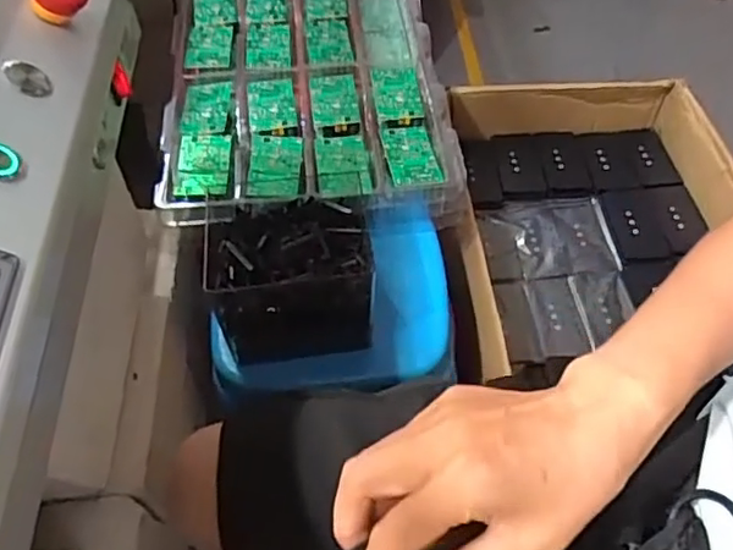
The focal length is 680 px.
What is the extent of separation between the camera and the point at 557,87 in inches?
41.47

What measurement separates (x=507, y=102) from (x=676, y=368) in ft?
2.593

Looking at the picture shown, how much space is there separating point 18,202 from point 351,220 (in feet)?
1.383

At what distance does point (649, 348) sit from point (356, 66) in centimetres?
67.9

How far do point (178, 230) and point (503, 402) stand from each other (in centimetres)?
56.3

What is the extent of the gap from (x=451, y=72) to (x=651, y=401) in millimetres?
1650

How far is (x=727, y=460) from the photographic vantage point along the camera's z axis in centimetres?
41.5

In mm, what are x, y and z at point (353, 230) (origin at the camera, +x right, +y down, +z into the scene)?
(-11, -48, 716)

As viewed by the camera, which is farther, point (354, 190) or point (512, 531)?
point (354, 190)

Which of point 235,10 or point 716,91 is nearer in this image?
point 235,10

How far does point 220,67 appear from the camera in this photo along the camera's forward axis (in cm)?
91.4

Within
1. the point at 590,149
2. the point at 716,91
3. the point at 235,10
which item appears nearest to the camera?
the point at 235,10

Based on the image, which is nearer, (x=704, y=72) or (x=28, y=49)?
(x=28, y=49)

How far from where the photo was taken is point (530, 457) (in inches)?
11.65

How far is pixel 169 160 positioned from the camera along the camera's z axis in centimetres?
81.2

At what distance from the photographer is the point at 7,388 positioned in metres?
0.279

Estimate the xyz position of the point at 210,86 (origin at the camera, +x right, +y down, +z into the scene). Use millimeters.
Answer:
(-200, -249, 899)

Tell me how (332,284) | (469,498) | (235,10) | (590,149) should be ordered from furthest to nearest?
(590,149), (235,10), (332,284), (469,498)

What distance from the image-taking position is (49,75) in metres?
0.367

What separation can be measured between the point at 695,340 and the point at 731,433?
120 millimetres

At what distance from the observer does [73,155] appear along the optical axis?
0.360m

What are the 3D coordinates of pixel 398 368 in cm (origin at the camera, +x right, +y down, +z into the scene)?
(3.8, 10.0, 74.6)

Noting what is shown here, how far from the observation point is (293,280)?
2.210 ft
